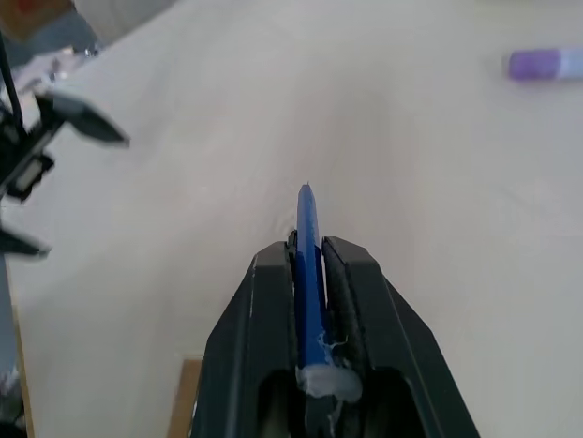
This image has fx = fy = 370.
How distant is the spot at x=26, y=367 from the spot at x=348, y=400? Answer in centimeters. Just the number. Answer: 35.0
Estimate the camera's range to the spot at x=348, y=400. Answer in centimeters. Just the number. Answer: 5.9
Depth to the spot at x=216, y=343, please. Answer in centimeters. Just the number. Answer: 6.2
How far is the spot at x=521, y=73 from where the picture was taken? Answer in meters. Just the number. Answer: 0.326
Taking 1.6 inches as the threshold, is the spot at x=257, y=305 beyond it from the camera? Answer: Yes.
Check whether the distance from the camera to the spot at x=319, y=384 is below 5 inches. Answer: Yes.
